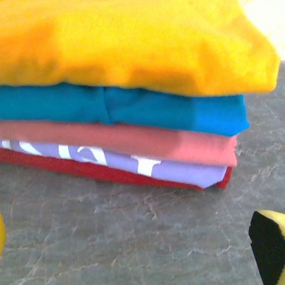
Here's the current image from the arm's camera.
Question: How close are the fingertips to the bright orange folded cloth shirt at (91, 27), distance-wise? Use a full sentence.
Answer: Measured from the fingertips, the bright orange folded cloth shirt at (91, 27) is 0.096 metres away.

